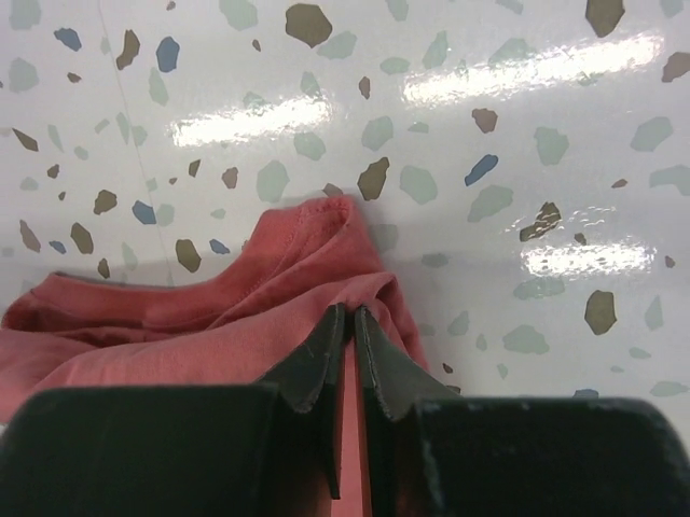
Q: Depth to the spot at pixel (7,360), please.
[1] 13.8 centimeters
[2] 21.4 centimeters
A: [2] 21.4 centimeters
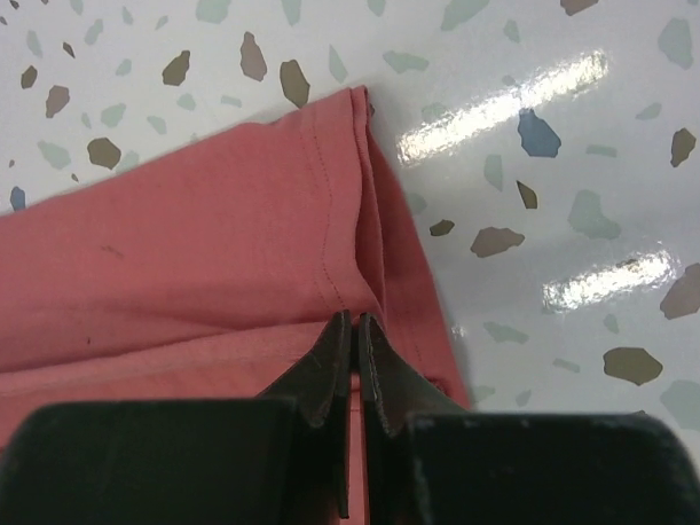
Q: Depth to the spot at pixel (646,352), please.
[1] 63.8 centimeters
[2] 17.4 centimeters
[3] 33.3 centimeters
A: [2] 17.4 centimeters
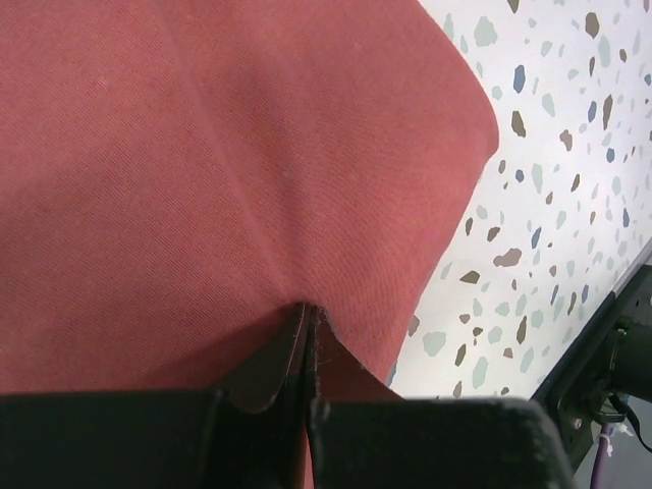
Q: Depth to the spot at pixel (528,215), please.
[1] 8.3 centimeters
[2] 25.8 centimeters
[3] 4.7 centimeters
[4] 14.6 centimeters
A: [2] 25.8 centimeters
